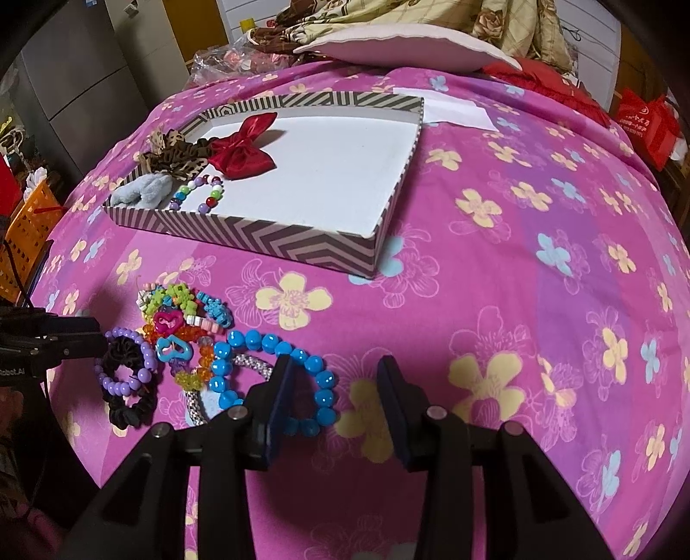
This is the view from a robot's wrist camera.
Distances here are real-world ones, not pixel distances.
d(the spot at x=337, y=185, the spot at x=113, y=309) - 228 millimeters
larger camera distance the spot at x=220, y=231 or the spot at x=337, y=185 - the spot at x=337, y=185
the spot at x=332, y=259 ↔ the spot at x=462, y=331 distance - 83 millimeters
the spot at x=259, y=114 depth estimate - 250 millimeters
camera proximity the spot at x=332, y=259 vs the spot at x=113, y=309 - the spot at x=332, y=259
depth at the spot at x=217, y=358 - 132 millimeters
